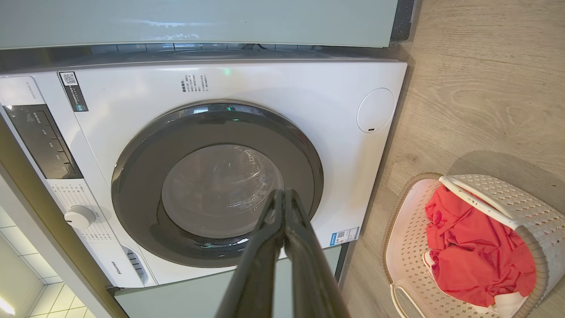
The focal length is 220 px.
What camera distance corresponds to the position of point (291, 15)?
1.374 feet

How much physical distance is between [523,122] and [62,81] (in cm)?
77.8

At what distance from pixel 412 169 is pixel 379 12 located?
1.250ft

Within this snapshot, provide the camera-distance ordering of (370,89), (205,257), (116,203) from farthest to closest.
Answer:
(205,257)
(370,89)
(116,203)

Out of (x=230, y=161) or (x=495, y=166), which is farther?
(x=230, y=161)

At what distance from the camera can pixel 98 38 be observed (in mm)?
362

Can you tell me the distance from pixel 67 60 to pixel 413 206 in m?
0.717

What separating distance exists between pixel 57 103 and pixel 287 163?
457mm

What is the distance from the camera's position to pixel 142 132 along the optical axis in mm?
412

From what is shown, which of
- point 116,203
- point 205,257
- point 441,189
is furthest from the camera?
point 205,257

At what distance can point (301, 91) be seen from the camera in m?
0.477

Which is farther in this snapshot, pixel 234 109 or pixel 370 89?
pixel 370 89

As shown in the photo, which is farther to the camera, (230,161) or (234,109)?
(230,161)

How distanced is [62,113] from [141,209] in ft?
0.784

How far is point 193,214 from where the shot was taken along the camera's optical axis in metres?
0.584

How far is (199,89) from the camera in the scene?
1.382ft

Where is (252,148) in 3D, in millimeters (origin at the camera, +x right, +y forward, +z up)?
(-71, 506, 24)

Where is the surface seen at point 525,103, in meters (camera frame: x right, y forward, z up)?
(0.388, 0.332, 0.088)

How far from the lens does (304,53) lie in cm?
50.2

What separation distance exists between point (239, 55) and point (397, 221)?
0.475m

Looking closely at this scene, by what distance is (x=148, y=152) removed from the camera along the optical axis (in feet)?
1.436

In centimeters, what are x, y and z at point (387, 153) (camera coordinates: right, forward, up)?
(31.1, 65.5, 1.7)

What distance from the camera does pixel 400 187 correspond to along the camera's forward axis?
61.6cm
